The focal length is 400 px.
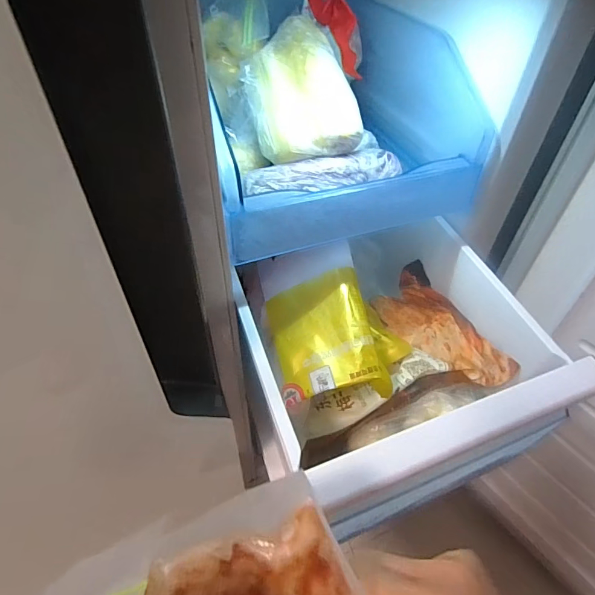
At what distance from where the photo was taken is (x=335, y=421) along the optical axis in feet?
1.490

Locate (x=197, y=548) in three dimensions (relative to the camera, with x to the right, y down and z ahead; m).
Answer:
(-0.047, 0.119, 0.206)

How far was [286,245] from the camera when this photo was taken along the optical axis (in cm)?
39.3

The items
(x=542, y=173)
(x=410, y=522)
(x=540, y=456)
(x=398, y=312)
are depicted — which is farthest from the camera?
(x=410, y=522)

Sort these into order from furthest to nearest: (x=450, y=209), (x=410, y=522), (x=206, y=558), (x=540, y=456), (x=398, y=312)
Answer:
1. (x=410, y=522)
2. (x=540, y=456)
3. (x=398, y=312)
4. (x=450, y=209)
5. (x=206, y=558)

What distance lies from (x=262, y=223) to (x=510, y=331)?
0.938 feet

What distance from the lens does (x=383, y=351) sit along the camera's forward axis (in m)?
0.462

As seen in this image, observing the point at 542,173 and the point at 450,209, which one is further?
the point at 450,209

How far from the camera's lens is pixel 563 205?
39.4 centimetres

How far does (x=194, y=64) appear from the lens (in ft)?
0.776

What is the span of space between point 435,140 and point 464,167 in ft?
0.226

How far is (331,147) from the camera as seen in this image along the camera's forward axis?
398 mm

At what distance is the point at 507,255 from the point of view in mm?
474

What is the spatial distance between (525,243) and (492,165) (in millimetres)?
102

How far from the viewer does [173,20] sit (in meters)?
0.215

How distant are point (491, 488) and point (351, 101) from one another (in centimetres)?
65.1

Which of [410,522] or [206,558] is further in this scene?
[410,522]

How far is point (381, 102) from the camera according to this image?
53.5cm

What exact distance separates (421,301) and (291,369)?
0.213 m

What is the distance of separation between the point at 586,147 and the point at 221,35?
392 mm

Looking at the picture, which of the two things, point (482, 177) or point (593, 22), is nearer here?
point (593, 22)

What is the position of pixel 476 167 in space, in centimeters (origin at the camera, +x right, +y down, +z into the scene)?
(19.2, -14.0, 40.9)

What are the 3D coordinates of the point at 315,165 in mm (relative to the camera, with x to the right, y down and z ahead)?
(19, -133, 393)
